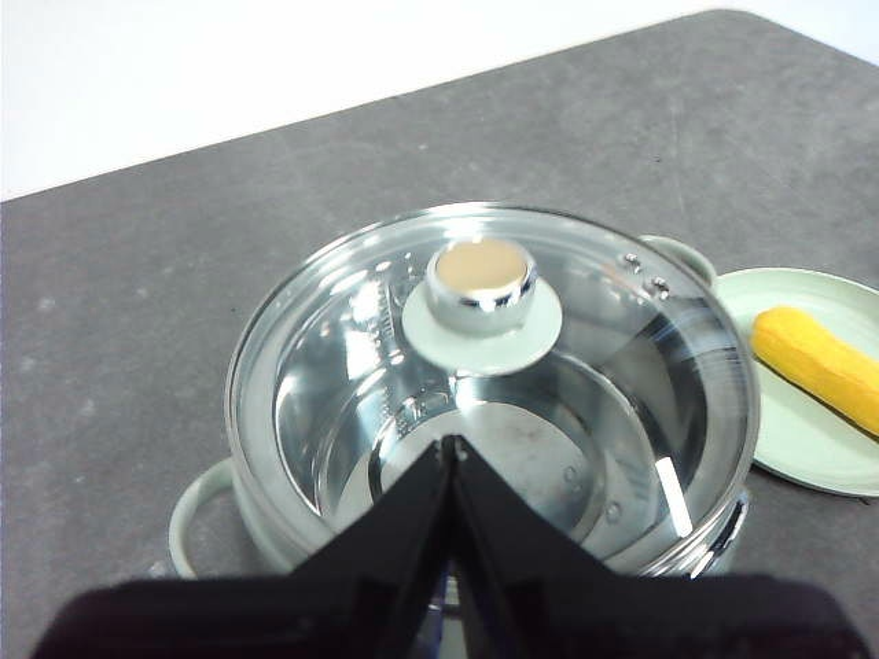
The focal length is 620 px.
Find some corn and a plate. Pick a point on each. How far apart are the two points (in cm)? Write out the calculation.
Corn: at (789, 339), depth: about 43.7 cm
Plate: at (806, 442), depth: about 41.2 cm
Offset in the image plane: about 6.7 cm
Depth offset = 43.7 - 41.2 = 2.5 cm
Total distance = sqrt(offset in the image plane^2 + depth offset^2) = sqrt(6.7^2 + 2.5^2) = 7.2 cm
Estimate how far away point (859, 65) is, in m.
0.802
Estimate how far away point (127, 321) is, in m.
0.527
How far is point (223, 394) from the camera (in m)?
0.467
